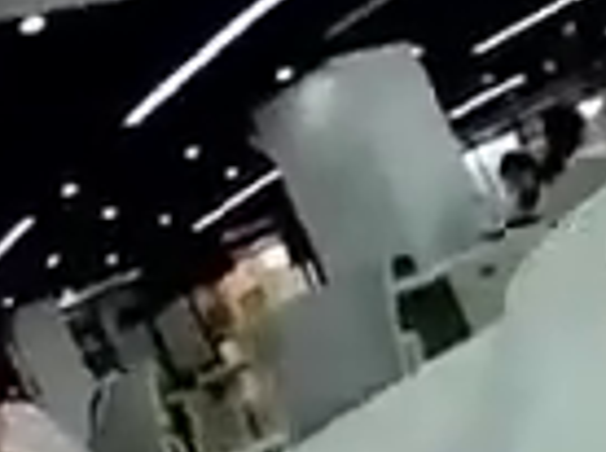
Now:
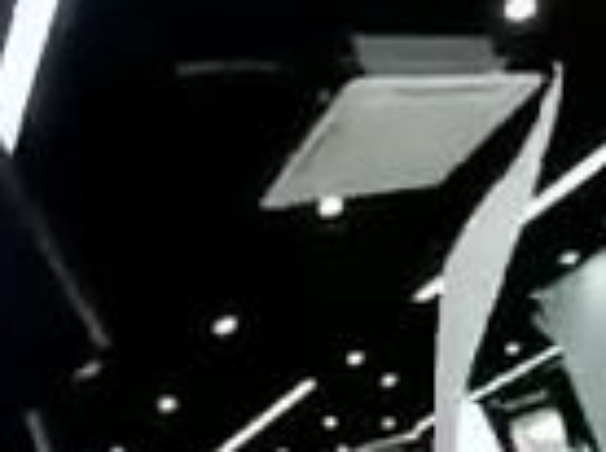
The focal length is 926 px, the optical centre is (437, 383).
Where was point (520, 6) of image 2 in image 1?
out of view
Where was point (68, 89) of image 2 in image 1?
out of view
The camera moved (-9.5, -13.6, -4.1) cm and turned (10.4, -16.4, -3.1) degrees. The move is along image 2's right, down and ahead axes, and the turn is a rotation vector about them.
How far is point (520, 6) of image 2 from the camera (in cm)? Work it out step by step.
Same point in image 1: out of view, so can't triangulate
Estimated depth ~ 317.7 cm
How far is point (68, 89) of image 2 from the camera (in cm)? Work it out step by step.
Same point in image 1: out of view, so can't triangulate
Estimated depth ~ 312.8 cm
